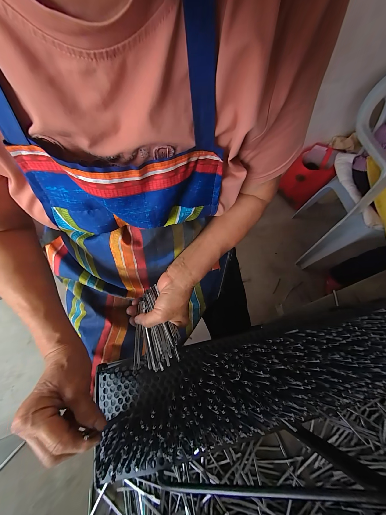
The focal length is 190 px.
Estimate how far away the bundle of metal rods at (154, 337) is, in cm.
31.0
